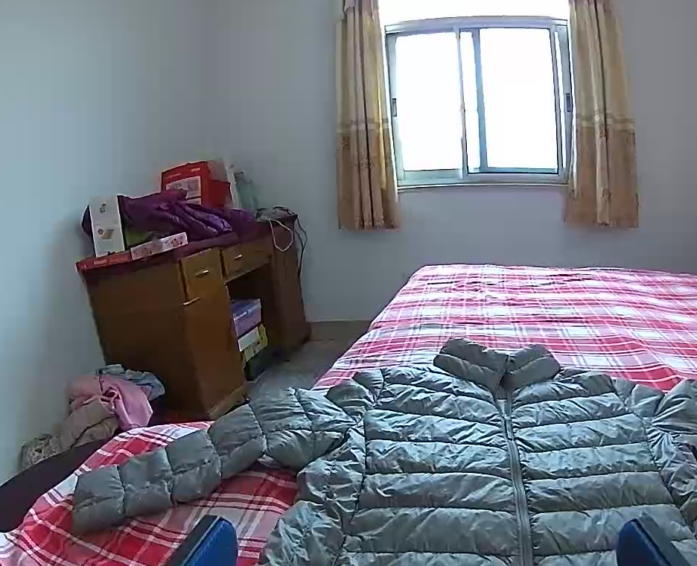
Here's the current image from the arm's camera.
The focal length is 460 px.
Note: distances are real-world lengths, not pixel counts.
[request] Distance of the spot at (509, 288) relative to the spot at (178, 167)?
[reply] ~183.5 cm
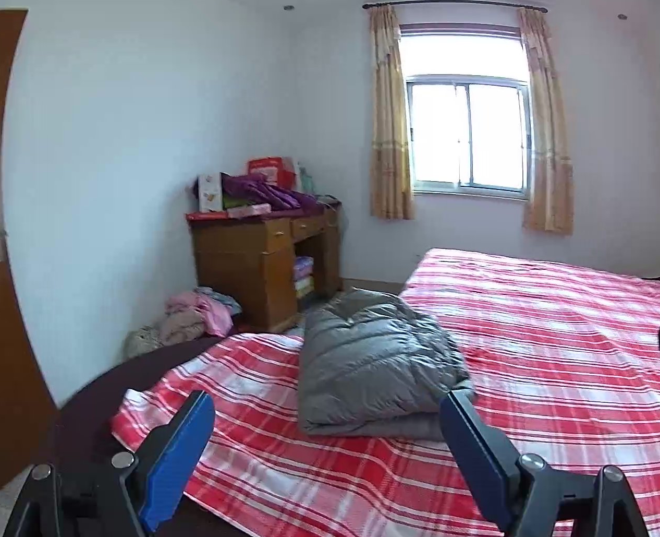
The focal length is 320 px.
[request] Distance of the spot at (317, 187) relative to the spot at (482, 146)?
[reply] ~142.0 cm
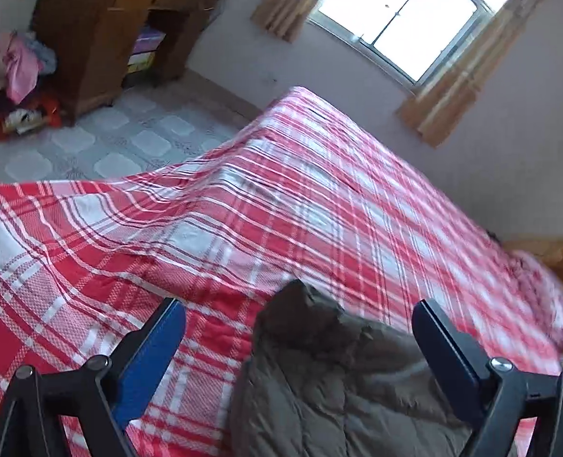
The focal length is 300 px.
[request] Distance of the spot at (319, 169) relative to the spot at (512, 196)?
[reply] ~230.1 cm
